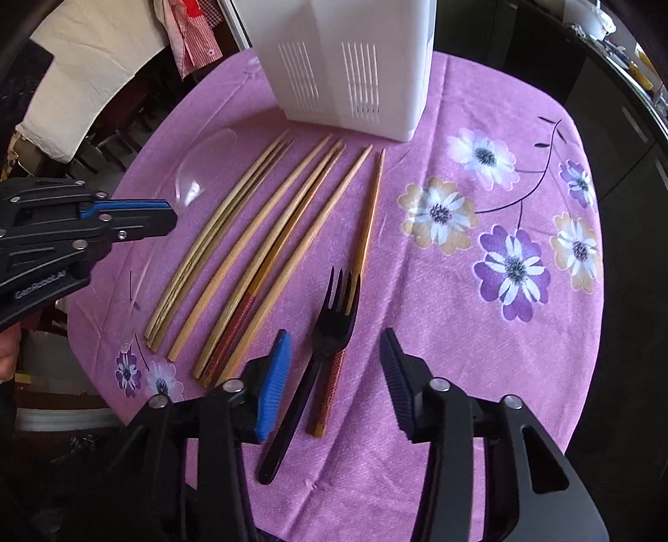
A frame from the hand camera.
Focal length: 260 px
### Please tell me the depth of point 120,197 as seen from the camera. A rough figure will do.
25 cm

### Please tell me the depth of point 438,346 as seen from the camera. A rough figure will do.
15 cm

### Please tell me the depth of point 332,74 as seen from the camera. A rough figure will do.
15 cm

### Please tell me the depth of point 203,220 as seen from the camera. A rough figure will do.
21 cm

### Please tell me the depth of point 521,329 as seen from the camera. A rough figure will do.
15 cm

